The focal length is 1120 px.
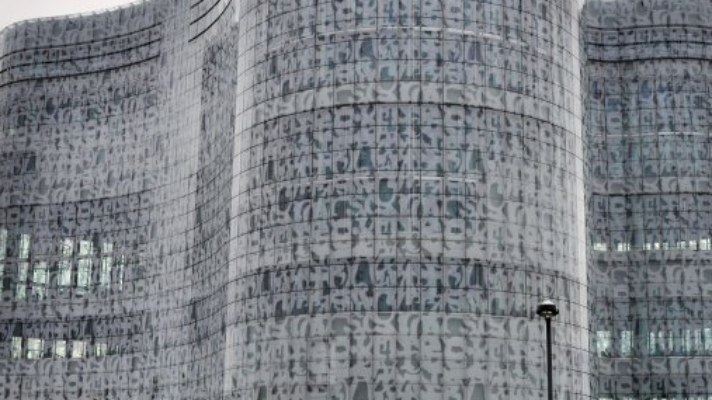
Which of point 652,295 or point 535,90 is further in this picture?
point 652,295

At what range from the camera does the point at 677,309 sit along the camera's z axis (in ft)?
255

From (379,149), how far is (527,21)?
12.4m

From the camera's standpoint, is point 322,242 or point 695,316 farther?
point 695,316

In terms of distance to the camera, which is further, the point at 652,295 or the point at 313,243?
the point at 652,295

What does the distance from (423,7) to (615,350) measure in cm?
2913

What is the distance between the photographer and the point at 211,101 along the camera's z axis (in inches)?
3113

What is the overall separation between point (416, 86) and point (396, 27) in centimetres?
375

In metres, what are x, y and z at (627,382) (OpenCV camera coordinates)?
(18.76, 12.64, 77.12)

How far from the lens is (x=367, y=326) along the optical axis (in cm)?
6062

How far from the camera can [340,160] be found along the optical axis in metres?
62.8

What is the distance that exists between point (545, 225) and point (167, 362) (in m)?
29.9

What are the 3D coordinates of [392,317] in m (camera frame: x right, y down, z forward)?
(1.97, 6.37, 60.57)

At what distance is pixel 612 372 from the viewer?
77400mm

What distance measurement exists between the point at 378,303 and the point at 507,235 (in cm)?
836

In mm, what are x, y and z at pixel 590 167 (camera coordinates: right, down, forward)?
(16360, -2253, 77750)

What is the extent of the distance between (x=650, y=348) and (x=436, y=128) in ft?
85.2

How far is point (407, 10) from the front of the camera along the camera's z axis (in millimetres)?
64249

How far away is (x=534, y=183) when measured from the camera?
64.3 m

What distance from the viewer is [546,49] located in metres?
66.8

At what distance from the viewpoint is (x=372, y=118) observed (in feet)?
207
